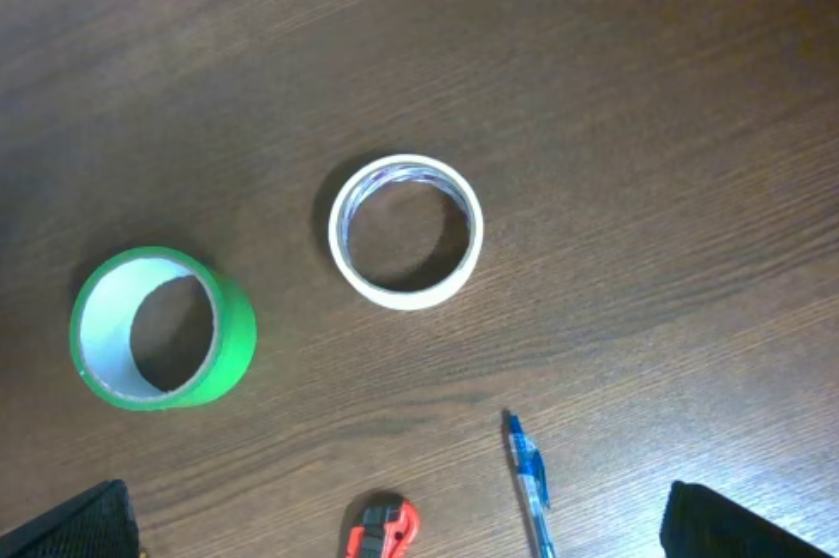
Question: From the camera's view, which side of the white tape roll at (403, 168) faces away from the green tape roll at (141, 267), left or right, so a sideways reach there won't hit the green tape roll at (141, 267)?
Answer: right

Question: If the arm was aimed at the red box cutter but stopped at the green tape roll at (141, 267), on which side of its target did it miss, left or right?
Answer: left

